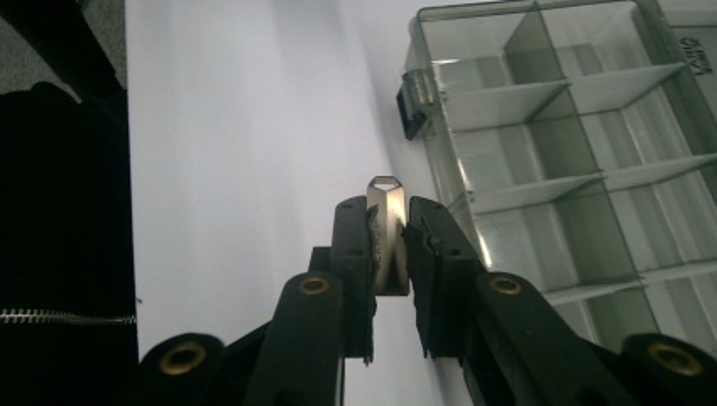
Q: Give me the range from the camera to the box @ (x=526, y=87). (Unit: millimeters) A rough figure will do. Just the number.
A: 172
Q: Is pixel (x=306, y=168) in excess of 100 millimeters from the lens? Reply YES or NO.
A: YES
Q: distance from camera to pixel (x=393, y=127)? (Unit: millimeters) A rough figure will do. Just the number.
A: 207
